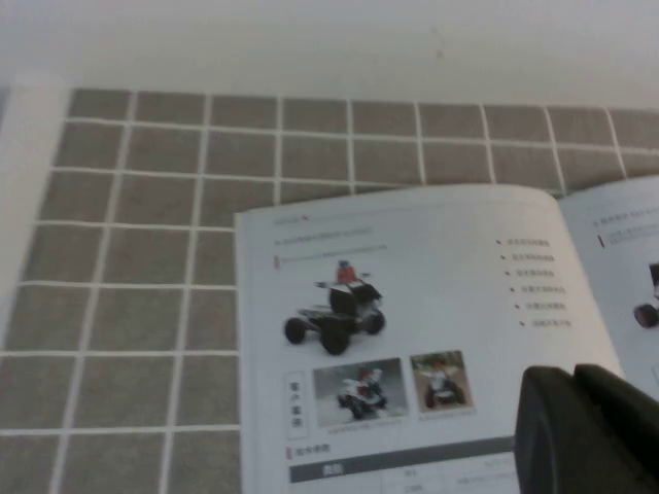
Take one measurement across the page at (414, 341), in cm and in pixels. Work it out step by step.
Real size: about 22.4 cm
Endpoints: (240, 345), (607, 337)
Apparent size = sqrt((607 - 240)^2 + (345 - 337)^2) = 367 px
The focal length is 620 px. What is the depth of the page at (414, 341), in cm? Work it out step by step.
Distance = focal length * real size / apparent size = 620 * 22.4 / 367 = 37.8 cm
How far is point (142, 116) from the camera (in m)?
0.439
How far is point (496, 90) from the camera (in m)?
0.443
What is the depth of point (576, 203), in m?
0.444
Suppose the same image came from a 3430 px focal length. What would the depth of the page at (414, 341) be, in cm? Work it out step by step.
Distance = focal length * real size / apparent size = 3430 * 22.4 / 367 = 209.4 cm
